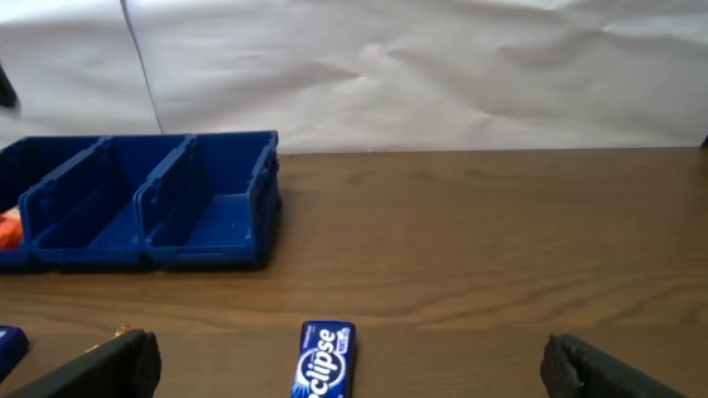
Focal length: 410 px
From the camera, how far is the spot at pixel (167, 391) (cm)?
about 27.8 cm

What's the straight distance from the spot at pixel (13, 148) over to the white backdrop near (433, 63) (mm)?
about 500 mm

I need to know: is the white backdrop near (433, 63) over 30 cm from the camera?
yes

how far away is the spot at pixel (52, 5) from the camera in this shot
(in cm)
about 51.5 cm

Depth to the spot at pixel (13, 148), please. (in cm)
about 44.9 cm

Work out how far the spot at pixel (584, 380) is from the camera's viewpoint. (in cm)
about 8.2 cm

